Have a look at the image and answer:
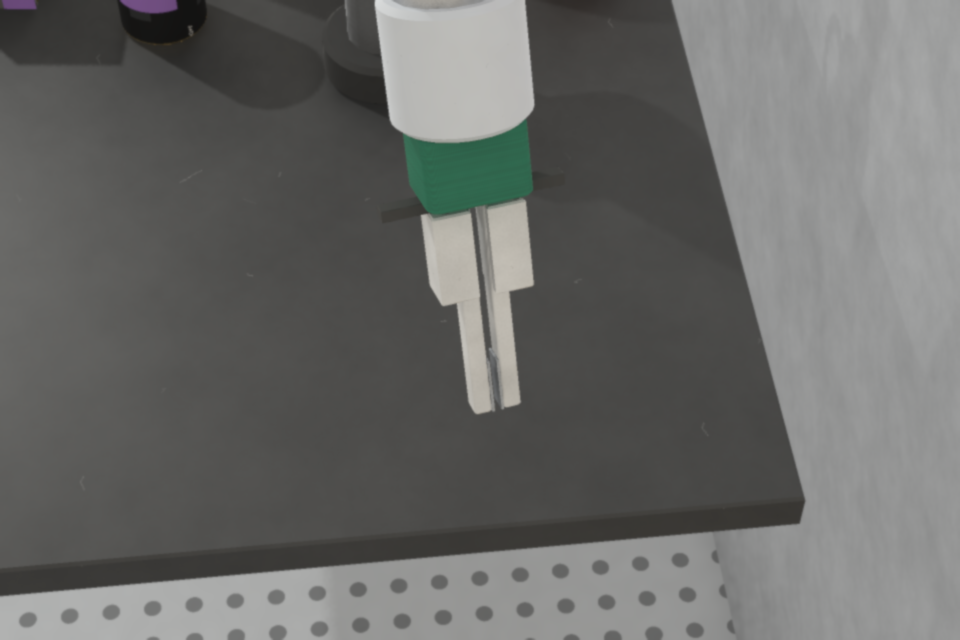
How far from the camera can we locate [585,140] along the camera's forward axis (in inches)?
52.39

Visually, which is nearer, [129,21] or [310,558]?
[310,558]

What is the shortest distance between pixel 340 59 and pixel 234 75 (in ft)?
0.299

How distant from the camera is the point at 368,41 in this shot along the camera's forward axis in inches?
52.40

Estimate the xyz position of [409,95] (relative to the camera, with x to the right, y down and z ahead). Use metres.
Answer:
(-0.031, -0.100, 0.811)

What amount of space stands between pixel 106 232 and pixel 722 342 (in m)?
0.432

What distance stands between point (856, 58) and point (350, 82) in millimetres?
416

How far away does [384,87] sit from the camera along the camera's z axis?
4.388 feet

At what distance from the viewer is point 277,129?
133.8 cm

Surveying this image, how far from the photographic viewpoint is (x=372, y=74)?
132.9 cm

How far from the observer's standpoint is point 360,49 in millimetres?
1341

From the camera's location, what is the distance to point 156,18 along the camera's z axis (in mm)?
1370

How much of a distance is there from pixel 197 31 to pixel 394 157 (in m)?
0.203

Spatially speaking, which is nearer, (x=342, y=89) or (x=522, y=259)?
(x=522, y=259)

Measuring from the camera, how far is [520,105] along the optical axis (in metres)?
0.820

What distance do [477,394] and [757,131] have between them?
3.243 ft

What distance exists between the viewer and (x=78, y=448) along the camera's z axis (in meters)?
1.153

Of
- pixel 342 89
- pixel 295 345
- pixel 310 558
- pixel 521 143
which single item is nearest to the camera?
pixel 521 143

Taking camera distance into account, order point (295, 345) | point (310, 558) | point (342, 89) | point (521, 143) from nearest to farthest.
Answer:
point (521, 143)
point (310, 558)
point (295, 345)
point (342, 89)

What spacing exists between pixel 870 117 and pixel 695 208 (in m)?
0.230

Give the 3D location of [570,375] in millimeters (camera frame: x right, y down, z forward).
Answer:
(59, 36, 1191)

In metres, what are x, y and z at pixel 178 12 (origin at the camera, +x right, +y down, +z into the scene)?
(-0.226, -0.231, 1.372)
